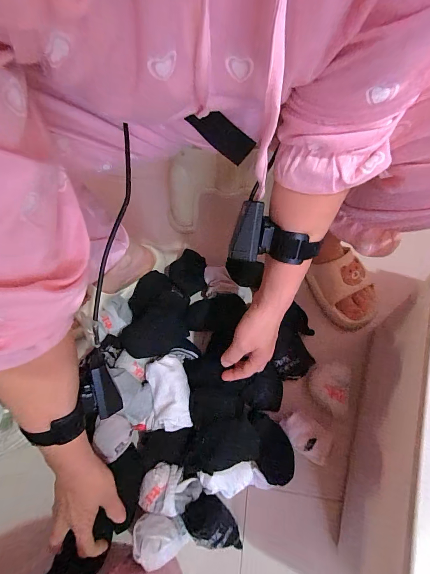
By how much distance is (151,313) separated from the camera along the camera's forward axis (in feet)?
1.927

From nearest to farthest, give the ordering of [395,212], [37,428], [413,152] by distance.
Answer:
1. [413,152]
2. [37,428]
3. [395,212]

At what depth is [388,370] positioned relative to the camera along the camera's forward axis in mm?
444

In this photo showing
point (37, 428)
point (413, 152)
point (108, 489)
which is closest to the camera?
point (413, 152)

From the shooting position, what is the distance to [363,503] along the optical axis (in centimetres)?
39.3

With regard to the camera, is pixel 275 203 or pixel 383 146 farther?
pixel 275 203

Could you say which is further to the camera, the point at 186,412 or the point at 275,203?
the point at 186,412

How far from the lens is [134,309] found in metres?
0.580

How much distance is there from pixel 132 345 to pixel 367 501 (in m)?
0.403

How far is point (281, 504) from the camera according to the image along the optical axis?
1.576 ft

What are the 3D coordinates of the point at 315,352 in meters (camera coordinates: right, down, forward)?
(0.178, 0.116, 0.555)

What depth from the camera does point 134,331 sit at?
0.564 metres

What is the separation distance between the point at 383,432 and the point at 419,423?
5.21 inches

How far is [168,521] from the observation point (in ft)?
1.419

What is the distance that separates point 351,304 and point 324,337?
3.10 inches

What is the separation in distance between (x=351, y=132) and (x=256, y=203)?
11.7 centimetres

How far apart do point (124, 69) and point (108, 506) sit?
1.589 feet

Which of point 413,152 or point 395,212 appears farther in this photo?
point 395,212

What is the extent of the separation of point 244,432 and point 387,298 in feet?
1.327

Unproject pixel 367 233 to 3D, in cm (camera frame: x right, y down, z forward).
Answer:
(21.4, -7.6, 44.1)

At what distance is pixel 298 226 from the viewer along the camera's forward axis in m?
0.342

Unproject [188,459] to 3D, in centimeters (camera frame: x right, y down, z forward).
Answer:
(-4.1, 26.3, 47.2)

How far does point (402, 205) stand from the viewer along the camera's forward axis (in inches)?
12.99
